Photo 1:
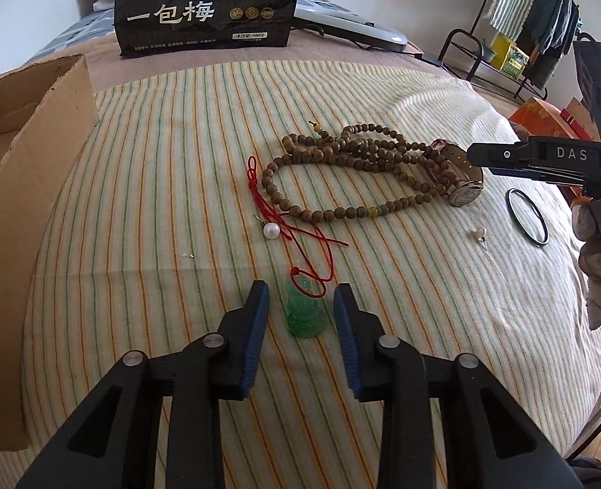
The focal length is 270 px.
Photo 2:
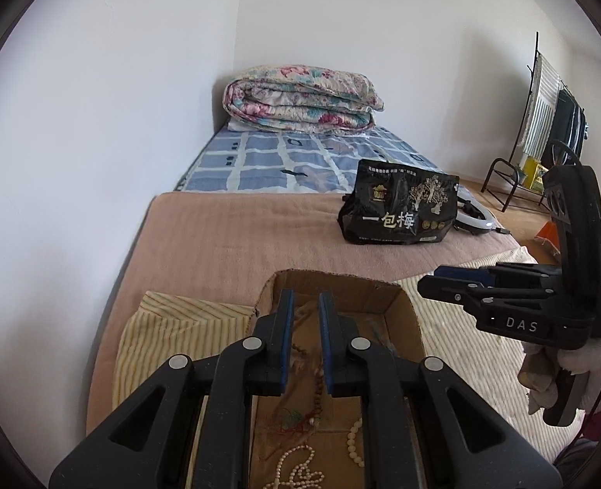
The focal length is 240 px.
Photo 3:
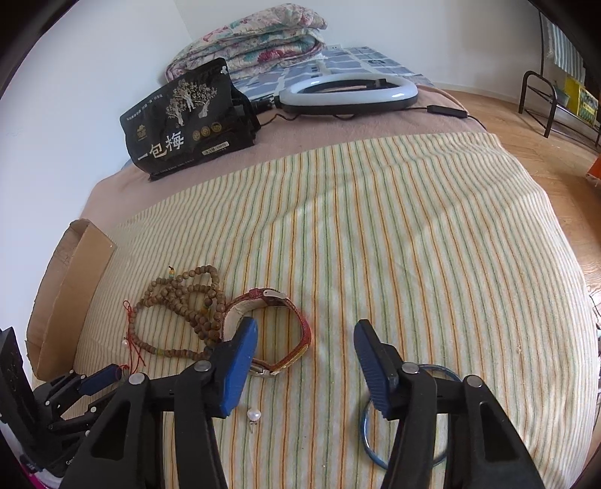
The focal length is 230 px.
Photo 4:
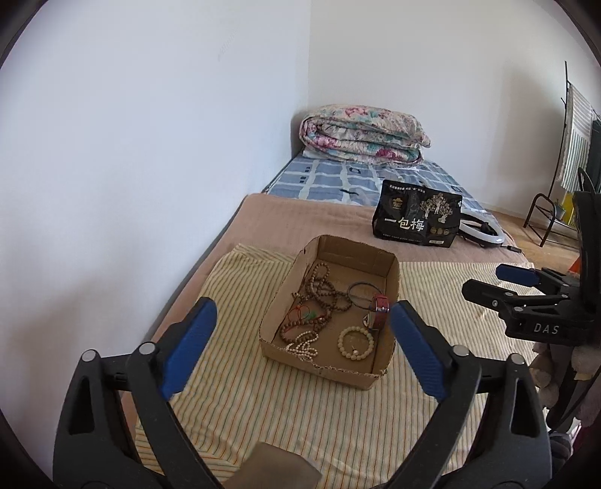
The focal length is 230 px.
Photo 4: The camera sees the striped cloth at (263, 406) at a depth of 24.3 centimetres.
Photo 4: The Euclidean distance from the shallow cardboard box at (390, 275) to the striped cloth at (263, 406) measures 32.0 centimetres.
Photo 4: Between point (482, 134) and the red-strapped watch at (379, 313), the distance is 193.5 centimetres.
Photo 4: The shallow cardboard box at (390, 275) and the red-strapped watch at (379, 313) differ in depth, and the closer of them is the red-strapped watch.
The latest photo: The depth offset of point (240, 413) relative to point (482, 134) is -108.2 centimetres.
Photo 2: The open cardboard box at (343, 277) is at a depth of 27.4 centimetres.
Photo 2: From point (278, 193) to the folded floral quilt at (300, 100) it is 65.5 centimetres.
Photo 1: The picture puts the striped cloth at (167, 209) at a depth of 13.5 centimetres.
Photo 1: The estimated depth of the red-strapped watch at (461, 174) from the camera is 18.4 centimetres.
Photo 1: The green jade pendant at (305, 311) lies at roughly 12.1 centimetres from the camera.
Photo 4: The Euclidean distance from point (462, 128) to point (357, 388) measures 193.0 centimetres.
